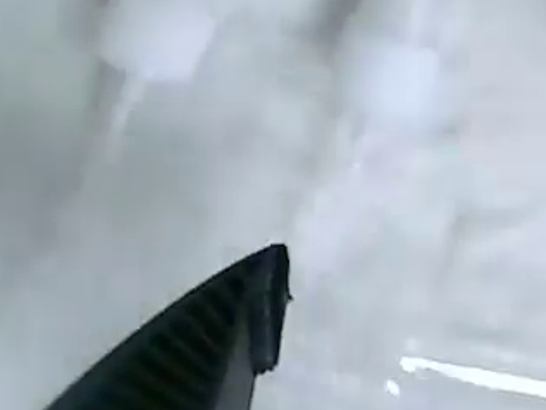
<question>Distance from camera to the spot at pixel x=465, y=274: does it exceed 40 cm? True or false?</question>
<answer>false</answer>
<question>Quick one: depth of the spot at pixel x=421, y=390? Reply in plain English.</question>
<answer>Maybe 21.6 cm.</answer>
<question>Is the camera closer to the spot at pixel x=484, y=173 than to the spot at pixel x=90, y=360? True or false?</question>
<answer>true</answer>
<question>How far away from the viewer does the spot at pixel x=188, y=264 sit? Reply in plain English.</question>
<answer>Roughly 20.7 cm.</answer>
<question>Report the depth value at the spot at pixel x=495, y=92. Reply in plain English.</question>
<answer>It's 18.3 cm away.</answer>
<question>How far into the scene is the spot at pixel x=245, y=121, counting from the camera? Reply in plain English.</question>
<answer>19.2 cm.</answer>
